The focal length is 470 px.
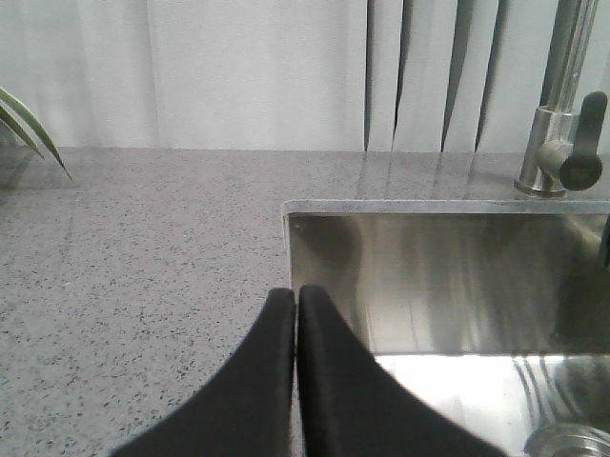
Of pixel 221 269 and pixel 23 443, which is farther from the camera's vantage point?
pixel 221 269

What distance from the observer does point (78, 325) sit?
0.962ft

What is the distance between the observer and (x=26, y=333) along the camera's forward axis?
284 millimetres

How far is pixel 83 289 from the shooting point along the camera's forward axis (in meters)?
0.328

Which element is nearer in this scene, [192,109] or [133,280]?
[133,280]

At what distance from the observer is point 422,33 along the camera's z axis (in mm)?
588

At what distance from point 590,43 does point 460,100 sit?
0.544ft

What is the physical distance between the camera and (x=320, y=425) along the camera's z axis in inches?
3.07

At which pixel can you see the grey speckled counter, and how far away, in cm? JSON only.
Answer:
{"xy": [143, 247], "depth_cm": 38.5}

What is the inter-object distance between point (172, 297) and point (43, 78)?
16.53 inches

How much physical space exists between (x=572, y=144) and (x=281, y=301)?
452mm

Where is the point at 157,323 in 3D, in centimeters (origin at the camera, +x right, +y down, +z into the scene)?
(-8.4, 7.2, 29.6)

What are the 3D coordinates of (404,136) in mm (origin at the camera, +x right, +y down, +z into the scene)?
(152, -97, 640)

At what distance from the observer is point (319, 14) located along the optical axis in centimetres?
57.6

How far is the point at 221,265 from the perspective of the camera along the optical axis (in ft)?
1.186

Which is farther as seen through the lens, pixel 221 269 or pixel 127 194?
pixel 127 194

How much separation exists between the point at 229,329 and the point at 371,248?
24.1cm

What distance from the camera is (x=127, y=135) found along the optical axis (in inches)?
24.43
